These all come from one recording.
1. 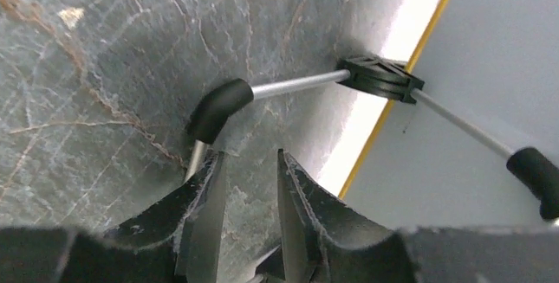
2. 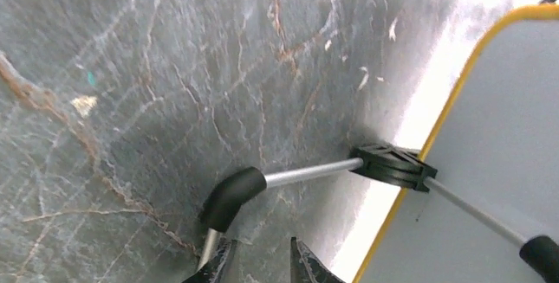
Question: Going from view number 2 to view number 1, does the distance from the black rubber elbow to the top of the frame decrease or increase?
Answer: Decrease

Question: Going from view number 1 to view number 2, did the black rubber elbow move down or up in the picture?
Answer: Down

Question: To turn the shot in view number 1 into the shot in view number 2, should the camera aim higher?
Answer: Yes

